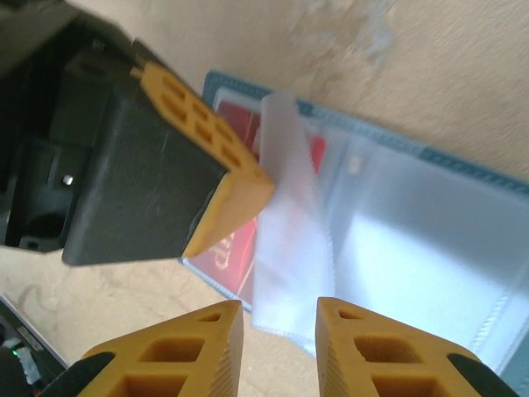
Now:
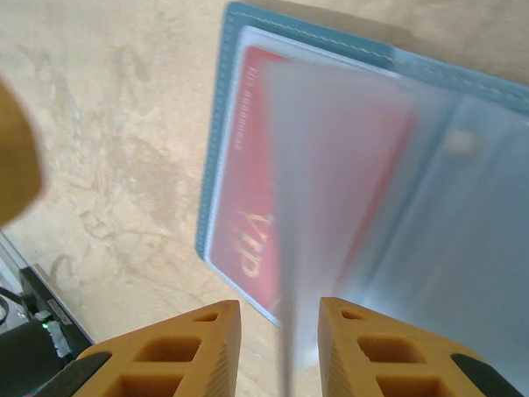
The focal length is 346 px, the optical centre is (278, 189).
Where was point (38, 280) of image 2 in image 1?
[7, 309]
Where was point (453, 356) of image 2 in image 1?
on the gripper
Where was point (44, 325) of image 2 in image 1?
[14, 352]
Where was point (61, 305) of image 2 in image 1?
[32, 331]
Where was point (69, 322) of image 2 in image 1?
[40, 347]
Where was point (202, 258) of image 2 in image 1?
[182, 261]
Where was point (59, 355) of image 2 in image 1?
[29, 381]
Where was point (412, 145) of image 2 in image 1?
[328, 166]
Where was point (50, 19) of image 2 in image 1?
hidden
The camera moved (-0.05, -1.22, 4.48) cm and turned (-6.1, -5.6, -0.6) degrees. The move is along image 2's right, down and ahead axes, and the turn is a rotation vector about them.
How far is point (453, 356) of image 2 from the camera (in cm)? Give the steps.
Match in image 1: it moves with the camera, so can't triangulate
Estimated depth ≈ 6.3 cm
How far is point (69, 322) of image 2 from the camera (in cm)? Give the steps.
Match in image 1: (40, 347)
Lens distortion: small
Without the rotation = (40, 347) rotated by (6.1, 5.6, 0.6) degrees = (94, 295)
Parallax in y = 295 - 322 = -27 px
Pixels from centre = 295 - 189 = 106 px
Depth = (focal length × move down - pixels from centre × move ahead) / parallax = (346 × (-1.22) - 106 × 4.48) / (-27) = (-422.12 - 474.88) / (-27) = -897 / (-27) = 33.2 cm
